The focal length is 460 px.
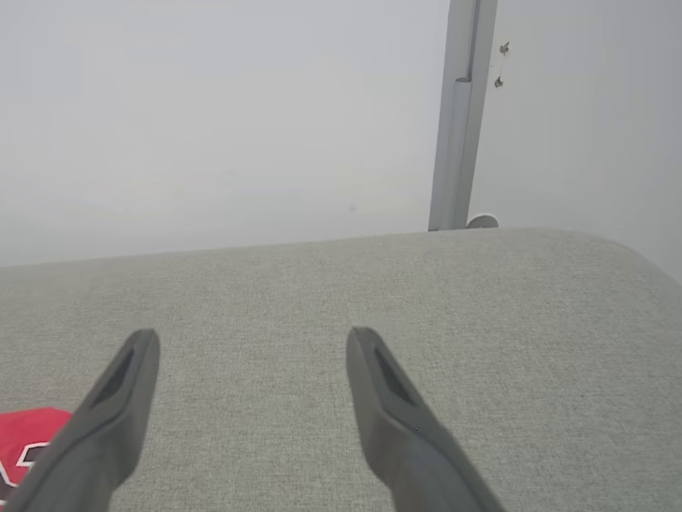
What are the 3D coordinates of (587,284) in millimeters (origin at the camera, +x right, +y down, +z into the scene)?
(186, 22, 398)

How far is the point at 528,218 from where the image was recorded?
0.73 m

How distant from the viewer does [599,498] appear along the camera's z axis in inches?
9.54

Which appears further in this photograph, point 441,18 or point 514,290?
point 441,18

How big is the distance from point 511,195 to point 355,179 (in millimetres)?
247

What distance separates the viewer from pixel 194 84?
514 mm

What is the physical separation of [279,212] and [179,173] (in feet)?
0.46

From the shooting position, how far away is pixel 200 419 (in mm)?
263

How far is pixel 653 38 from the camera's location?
637mm

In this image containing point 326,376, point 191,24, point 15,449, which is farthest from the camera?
point 191,24

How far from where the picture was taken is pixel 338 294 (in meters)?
0.37

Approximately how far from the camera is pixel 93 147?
527 mm

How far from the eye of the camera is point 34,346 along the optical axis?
1.016 feet

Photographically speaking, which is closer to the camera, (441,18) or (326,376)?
(326,376)

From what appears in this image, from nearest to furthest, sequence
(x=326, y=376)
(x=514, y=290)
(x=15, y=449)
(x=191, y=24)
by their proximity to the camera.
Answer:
(x=15, y=449) → (x=326, y=376) → (x=514, y=290) → (x=191, y=24)

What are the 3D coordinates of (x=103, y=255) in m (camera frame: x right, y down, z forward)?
(-0.328, -0.001, 0.597)

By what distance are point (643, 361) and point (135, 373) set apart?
32.8 cm

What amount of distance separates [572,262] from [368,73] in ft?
0.95

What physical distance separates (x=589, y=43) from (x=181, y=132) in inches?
20.00

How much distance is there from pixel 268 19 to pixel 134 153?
0.22 metres

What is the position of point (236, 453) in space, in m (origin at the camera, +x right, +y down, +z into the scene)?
(-0.057, 0.109, 0.248)

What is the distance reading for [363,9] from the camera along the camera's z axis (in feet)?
1.68
